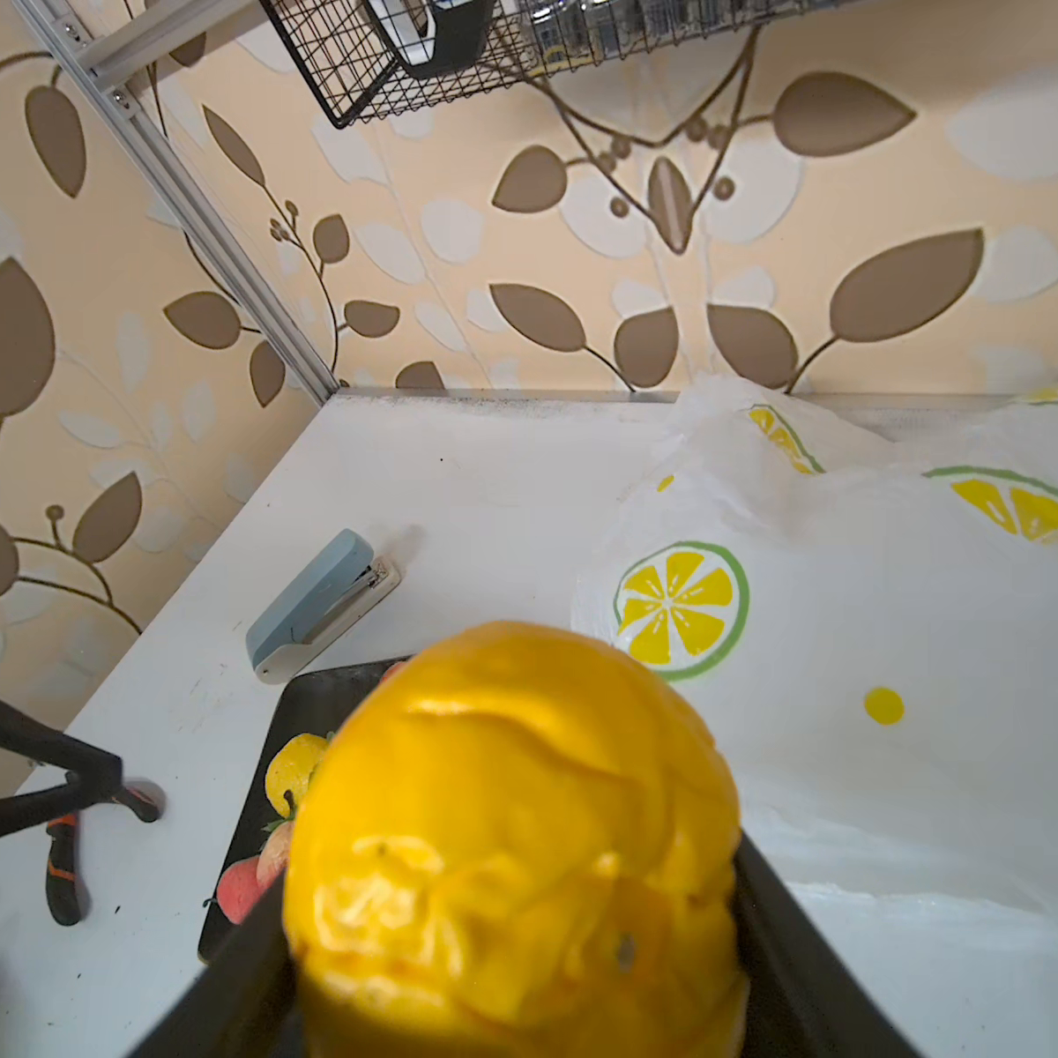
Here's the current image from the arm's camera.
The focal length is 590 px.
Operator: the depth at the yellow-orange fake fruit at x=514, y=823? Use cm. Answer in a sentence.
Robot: In camera coordinates, the yellow-orange fake fruit at x=514, y=823 has a depth of 6.4 centimeters.
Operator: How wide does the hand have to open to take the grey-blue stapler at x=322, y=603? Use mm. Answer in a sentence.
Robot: The grey-blue stapler at x=322, y=603 measures 66 millimeters across.
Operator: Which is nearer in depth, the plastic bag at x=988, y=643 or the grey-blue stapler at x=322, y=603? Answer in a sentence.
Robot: Of the grey-blue stapler at x=322, y=603 and the plastic bag at x=988, y=643, the one nearer the lens is the plastic bag.
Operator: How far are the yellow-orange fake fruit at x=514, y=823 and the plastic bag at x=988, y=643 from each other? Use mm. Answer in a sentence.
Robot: A string stretched from the yellow-orange fake fruit at x=514, y=823 to the plastic bag at x=988, y=643 would measure 222 millimeters.
